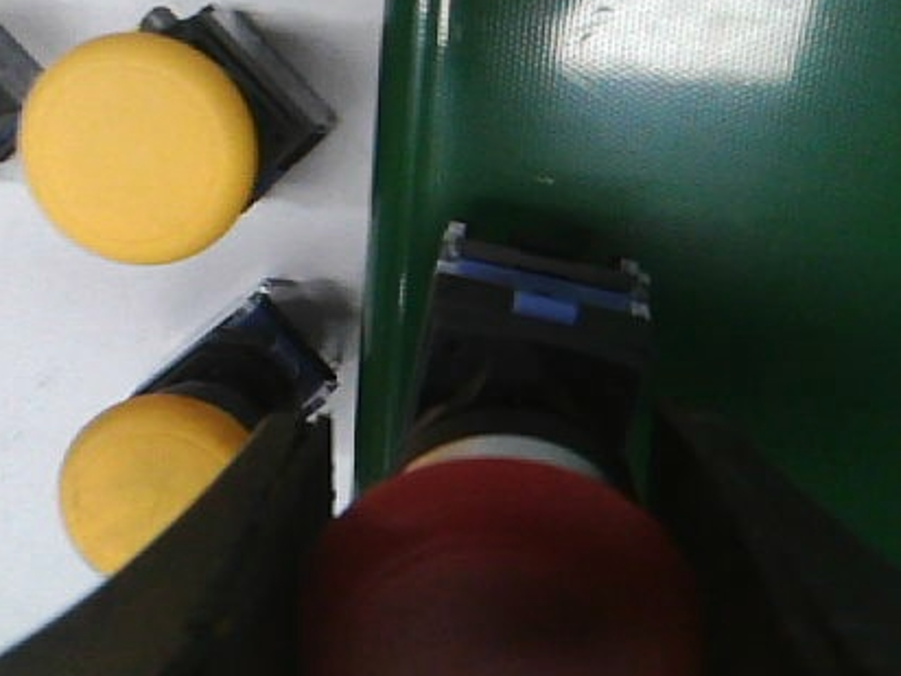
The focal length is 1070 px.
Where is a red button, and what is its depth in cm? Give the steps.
Pixel: (501, 609)
Edge pixels: (302, 637), (698, 637)
Size in pixels = 698 - 302 = 396 px
Actual size ≈ 3.6 cm
Distance = focal length * actual size / size in pixels = 1070 * 3.6 / 396 = 9.7 cm
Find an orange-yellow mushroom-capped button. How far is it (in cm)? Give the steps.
Pixel: (151, 453)
Edge pixels: (70, 534), (203, 401)
Size in pixels = sqrt((203 - 70)^2 + (534 - 401)^2) = 188 px
Actual size ≈ 3.4 cm
Distance = focal length * actual size / size in pixels = 1070 * 3.4 / 188 = 19.4 cm
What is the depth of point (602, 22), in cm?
17.4
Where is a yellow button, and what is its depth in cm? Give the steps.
Pixel: (138, 132)
Edge pixels: (73, 50), (204, 246)
Size in pixels = sqrt((204 - 73)^2 + (246 - 50)^2) = 236 px
Actual size ≈ 3.7 cm
Distance = focal length * actual size / size in pixels = 1070 * 3.7 / 236 = 16.8 cm
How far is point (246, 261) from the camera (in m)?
0.258
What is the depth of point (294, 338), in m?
0.243
